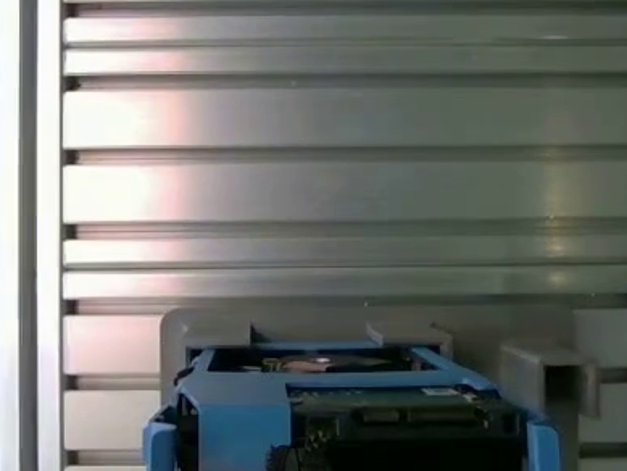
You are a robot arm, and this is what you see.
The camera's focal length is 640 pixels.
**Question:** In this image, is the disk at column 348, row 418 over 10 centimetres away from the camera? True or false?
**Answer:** true

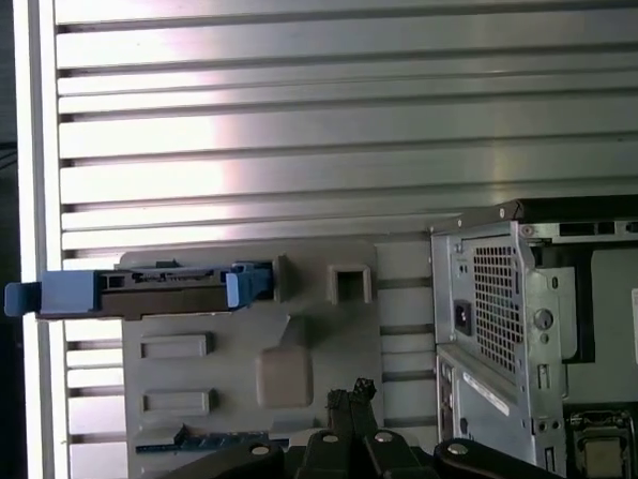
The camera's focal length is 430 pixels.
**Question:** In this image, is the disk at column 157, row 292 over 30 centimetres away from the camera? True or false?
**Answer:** false

